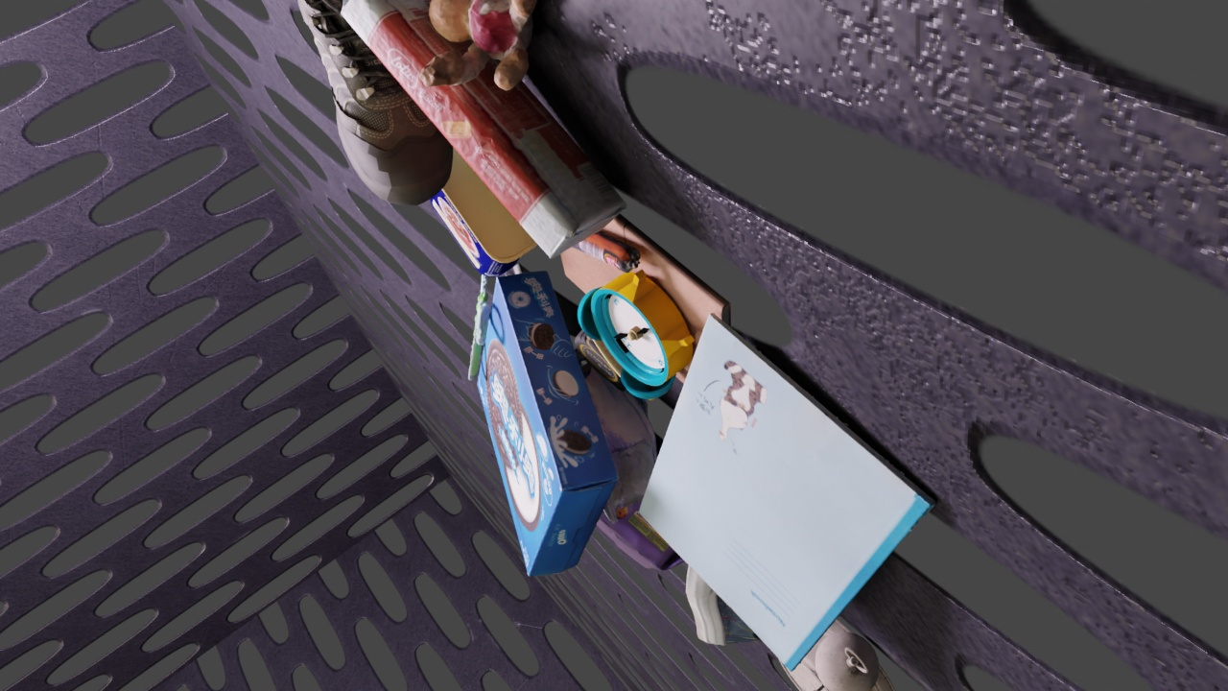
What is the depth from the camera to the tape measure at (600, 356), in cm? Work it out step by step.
Edge pixels: (575, 336), (620, 377)
Real span parallel to the image plane ≈ 5.5 cm
Span in pixels = √((620 - 575)² + (377 - 336)²) = 61 px
Focal length ≈ 880 px
Depth = focal length × real span / span in pixels = 880 × 5.5 / 61 = 79.3 cm
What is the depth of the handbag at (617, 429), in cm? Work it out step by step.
Edge pixels: (583, 356), (609, 520)
Real span parallel to the image plane ≈ 16.8 cm
Span in pixels = √((609 - 583)² + (520 - 356)²) = 166 px
Depth = focal length × real span / span in pixels = 880 × 16.8 / 166 = 89.1 cm
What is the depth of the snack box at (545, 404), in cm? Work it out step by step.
Edge pixels: (501, 276), (578, 562)
Real span parallel to the image plane ≈ 29.1 cm
Span in pixels = √((578 - 501)² + (562 - 276)²) = 296 px
Depth = focal length × real span / span in pixels = 880 × 29.1 / 296 = 86.5 cm
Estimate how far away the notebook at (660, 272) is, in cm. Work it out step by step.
Edge pixels: (607, 224), (723, 320)
Real span parallel to the image plane ≈ 11.6 cm
Span in pixels = √((723 - 607)² + (320 - 224)²) = 151 px
Depth = focal length × real span / span in pixels = 880 × 11.6 / 151 = 67.6 cm
